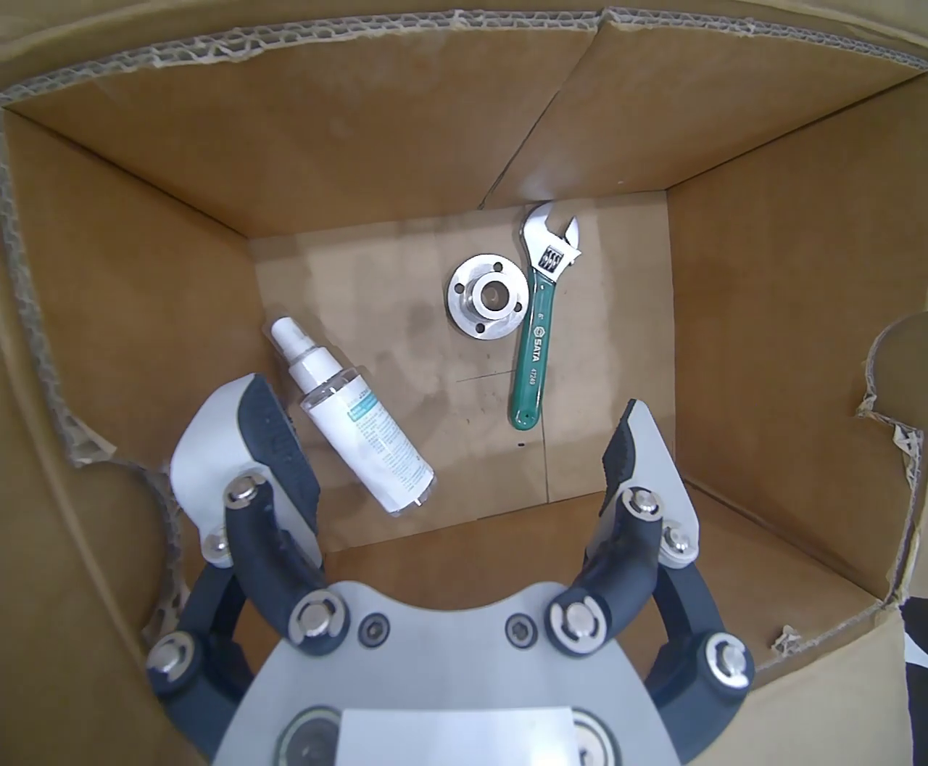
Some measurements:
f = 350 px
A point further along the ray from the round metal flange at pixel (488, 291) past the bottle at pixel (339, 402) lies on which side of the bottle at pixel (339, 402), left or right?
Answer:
left
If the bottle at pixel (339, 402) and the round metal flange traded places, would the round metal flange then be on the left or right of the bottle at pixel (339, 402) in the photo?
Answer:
left
